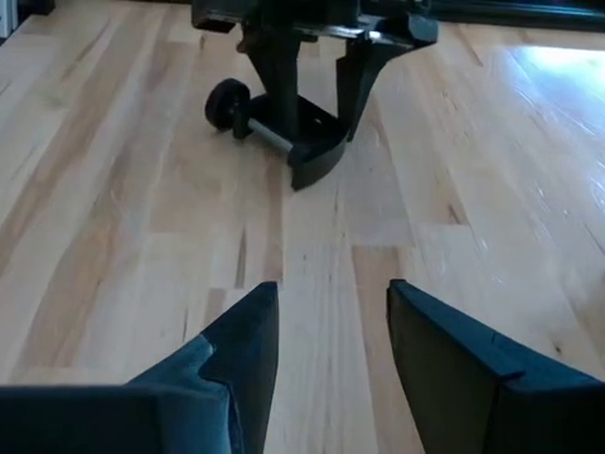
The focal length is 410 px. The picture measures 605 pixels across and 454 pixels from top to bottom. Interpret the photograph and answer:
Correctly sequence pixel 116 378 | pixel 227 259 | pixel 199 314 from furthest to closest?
pixel 227 259 > pixel 199 314 > pixel 116 378

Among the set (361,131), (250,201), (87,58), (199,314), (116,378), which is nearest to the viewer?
(116,378)

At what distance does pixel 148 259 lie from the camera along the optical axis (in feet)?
0.802

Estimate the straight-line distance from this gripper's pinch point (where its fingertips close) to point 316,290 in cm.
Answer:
13.2

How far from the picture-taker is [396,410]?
0.199 m

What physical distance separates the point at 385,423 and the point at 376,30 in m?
0.259

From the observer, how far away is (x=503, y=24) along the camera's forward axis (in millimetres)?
517

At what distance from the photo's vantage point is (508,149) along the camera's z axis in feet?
1.135

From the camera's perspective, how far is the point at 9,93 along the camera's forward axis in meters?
0.340

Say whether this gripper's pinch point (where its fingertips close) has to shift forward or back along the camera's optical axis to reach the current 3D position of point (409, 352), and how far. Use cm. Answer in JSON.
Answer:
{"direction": "back", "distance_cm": 2.0}

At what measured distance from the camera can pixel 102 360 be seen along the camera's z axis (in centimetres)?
20.3

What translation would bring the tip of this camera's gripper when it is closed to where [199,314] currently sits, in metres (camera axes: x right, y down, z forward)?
(-0.066, 0.029, 0.115)

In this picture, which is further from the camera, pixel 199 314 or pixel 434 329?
pixel 199 314

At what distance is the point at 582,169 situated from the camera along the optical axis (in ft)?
1.103

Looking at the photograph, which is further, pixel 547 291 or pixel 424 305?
pixel 547 291

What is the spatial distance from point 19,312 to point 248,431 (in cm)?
20.4

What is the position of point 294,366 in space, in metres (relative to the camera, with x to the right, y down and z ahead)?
(-0.004, 0.072, 0.209)

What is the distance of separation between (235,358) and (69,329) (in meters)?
0.187

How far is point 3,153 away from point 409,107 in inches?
13.08

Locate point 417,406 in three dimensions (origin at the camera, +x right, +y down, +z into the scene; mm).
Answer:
(24, 38, 86)

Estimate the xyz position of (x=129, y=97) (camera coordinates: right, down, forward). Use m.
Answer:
(-0.150, -0.112, 0.350)

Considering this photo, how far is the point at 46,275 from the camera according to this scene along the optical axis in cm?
23.2

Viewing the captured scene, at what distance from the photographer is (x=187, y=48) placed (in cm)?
41.3

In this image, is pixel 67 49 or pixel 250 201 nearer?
pixel 250 201

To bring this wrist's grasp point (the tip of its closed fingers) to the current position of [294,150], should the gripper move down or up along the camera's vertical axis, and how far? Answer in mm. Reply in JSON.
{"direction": "up", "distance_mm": 73}

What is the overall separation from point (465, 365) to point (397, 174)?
0.260 meters

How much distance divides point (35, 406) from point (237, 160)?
283 millimetres
